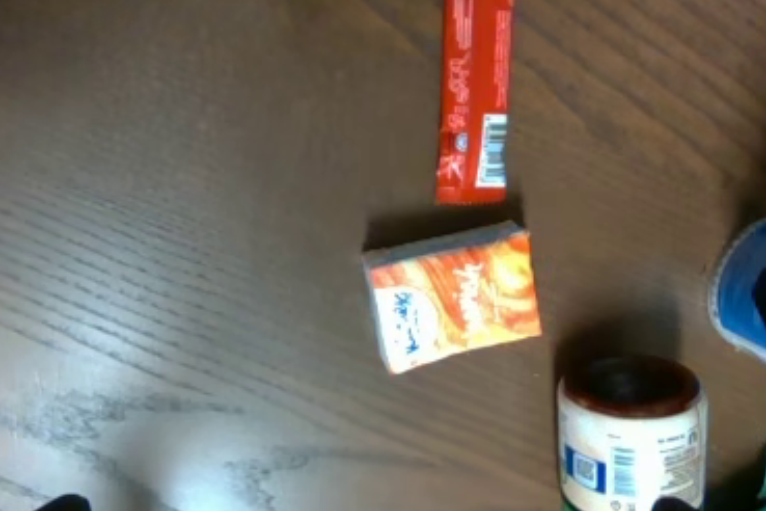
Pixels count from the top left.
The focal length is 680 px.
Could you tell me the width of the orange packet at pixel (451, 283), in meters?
0.071

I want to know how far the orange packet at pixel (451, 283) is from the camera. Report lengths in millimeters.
293

